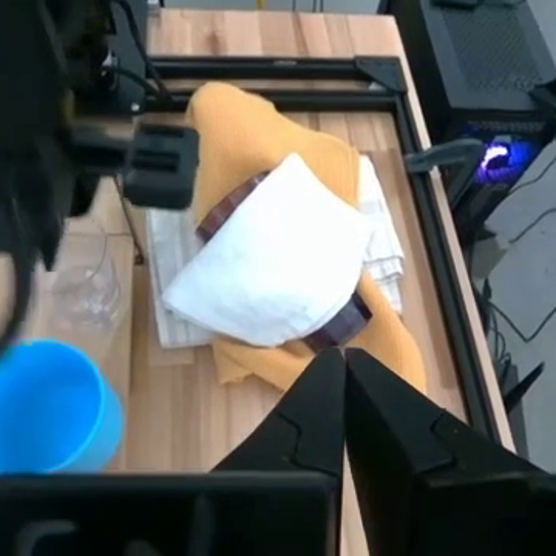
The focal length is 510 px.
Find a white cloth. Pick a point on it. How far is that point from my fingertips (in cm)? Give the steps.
Where the fingertips would meet: at (348, 366), depth ≈ 10.9 cm
White cloth: at (275, 255), depth ≈ 41.0 cm
Ahead = object depth - fingertip depth = 41.0 - 10.9 = 30.1 cm
Right of the fingertips ≈ -3.0 cm
Down from the fingertips ≈ -3.9 cm
Total distance = √(ahead² + right² + down²) = √(30.1² + (-3.0)² + (-3.9)²) = 30.5 cm
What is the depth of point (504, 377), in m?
0.89
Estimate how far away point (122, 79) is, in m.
0.57
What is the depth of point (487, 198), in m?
1.17
